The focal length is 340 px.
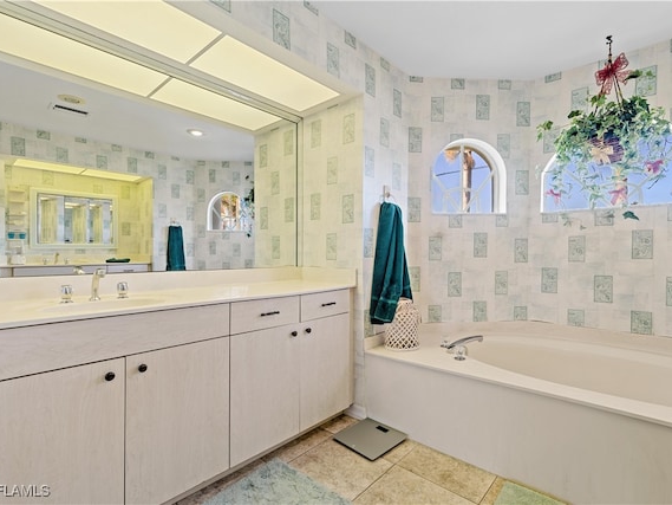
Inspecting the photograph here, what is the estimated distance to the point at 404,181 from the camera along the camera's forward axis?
259cm

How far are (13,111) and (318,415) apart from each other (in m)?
2.09

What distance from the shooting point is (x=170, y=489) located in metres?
1.40

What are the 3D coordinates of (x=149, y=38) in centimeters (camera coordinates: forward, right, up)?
(172, -92, 106)

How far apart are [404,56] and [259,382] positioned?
228 cm

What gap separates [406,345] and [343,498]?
97 cm

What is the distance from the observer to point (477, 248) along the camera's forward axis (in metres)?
2.74

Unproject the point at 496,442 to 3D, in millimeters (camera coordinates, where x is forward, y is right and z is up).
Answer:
(1676, 798, -943)

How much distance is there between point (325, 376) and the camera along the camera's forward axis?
205 cm

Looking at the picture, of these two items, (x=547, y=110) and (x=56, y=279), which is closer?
(x=56, y=279)

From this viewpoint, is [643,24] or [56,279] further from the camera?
[643,24]

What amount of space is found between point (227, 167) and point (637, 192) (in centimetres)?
275

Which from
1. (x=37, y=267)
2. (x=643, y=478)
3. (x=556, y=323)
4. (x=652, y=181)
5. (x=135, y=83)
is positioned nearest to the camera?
(x=643, y=478)

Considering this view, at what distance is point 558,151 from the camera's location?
222 centimetres

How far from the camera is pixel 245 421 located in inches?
64.5

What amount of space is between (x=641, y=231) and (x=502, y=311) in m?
1.06

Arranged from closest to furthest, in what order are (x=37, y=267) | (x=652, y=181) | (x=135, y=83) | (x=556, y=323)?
(x=37, y=267) → (x=135, y=83) → (x=652, y=181) → (x=556, y=323)

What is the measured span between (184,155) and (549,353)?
278 centimetres

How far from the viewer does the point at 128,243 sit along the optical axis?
1.85m

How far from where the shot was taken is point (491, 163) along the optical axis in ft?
9.26

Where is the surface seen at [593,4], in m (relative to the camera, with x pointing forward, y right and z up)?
(1.84, 1.42, 1.37)

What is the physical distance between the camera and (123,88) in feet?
6.06
